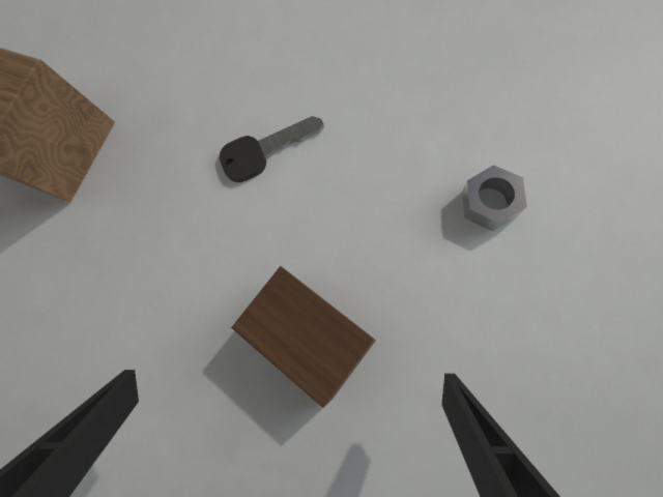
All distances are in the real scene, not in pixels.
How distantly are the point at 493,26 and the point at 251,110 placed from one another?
0.110m

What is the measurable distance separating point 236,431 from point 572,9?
0.215m

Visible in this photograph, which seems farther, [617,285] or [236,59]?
[236,59]

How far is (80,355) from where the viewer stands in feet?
0.515

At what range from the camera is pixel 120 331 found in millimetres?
157

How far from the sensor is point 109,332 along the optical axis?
6.21 inches

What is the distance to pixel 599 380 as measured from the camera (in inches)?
5.12

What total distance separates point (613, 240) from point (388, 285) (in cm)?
8.1

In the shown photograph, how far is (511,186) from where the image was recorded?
141 millimetres

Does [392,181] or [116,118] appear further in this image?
[116,118]

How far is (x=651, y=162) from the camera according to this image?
0.477ft

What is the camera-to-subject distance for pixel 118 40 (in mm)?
196

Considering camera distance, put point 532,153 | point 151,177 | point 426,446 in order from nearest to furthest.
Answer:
point 426,446
point 532,153
point 151,177

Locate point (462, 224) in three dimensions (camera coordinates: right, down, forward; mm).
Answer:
(50, -9, 149)

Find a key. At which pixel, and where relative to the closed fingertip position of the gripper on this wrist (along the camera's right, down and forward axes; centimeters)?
[260,150], offset (-1.9, -7.9, 5.8)

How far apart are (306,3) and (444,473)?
203mm

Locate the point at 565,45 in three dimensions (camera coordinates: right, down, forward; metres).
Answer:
(0.096, -0.084, 0.162)

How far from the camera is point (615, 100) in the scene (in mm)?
153

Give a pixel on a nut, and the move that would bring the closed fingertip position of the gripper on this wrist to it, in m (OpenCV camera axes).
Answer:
(500, 184), offset (0.074, -0.061, 0.038)

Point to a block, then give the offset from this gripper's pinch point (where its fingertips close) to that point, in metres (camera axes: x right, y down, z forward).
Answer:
(304, 335), offset (0.002, -0.010, 0.019)
